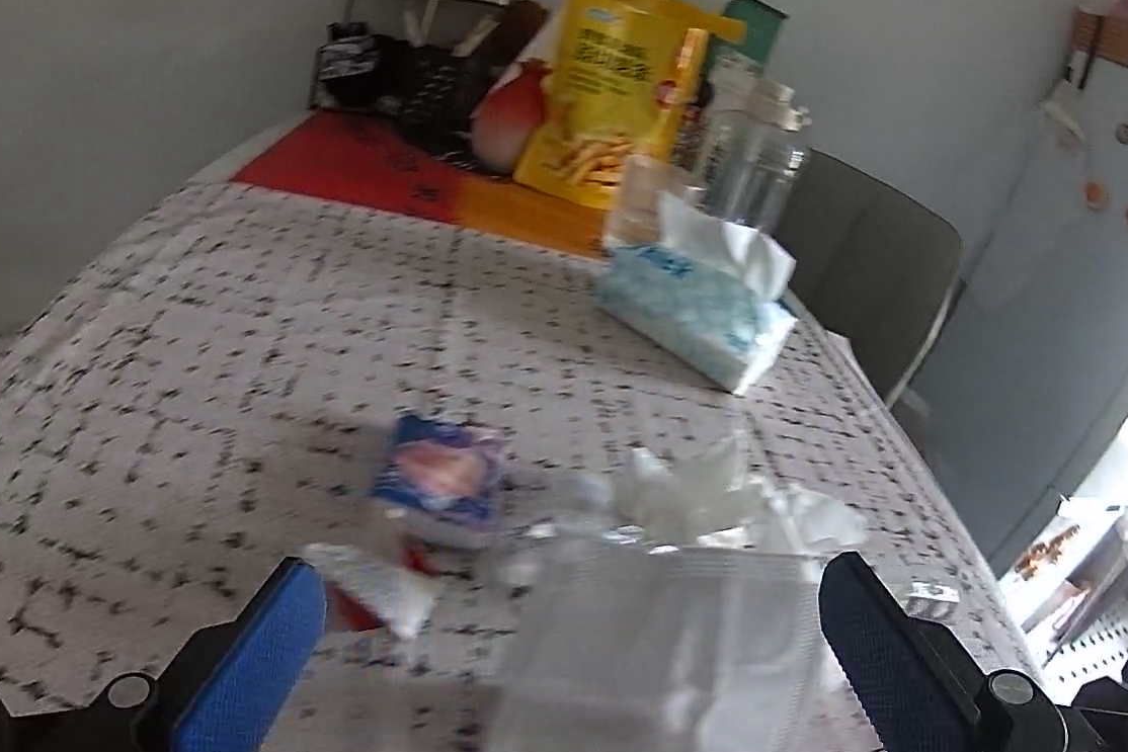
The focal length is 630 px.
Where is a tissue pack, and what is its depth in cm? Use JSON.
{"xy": [701, 312], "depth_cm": 47.1}
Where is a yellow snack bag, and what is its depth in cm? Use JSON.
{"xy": [628, 61], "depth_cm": 66.8}
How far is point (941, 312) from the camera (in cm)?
80.9
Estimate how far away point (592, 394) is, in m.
0.409
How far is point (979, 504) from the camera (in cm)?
112.9
